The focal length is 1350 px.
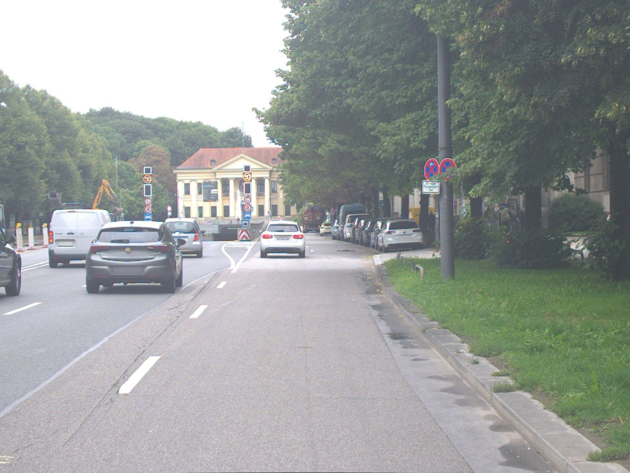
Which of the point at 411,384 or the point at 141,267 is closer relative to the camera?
the point at 411,384

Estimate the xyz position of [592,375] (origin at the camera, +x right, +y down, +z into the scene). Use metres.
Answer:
(2.25, 1.12, 10.99)

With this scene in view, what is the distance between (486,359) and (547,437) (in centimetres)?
452

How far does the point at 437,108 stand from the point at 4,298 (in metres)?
9.89

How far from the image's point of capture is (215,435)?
9.51 meters

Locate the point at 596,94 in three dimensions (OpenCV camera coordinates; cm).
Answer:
(361, -180, 1736)

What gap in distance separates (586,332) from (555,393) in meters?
3.73

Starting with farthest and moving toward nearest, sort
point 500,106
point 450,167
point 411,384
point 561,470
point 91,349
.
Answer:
point 450,167
point 500,106
point 91,349
point 411,384
point 561,470

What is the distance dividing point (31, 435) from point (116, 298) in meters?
16.5

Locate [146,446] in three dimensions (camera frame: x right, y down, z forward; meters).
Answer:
(-1.13, 1.39, 9.02)

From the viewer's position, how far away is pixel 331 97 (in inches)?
1286

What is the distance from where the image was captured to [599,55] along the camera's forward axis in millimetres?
14428

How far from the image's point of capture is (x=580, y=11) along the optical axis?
15.4 metres

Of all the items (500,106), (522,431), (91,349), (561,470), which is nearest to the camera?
(561,470)

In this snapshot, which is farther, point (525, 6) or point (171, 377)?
point (525, 6)

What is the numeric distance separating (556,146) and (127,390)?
32.9ft

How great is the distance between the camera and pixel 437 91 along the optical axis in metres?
28.7

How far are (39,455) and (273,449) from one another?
153 cm

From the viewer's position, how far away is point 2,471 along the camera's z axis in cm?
807

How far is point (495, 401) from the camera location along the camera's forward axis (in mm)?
11059

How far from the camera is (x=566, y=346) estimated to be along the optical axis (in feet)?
43.8

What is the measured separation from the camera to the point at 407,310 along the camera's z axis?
22637 mm

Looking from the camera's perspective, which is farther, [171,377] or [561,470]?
[171,377]
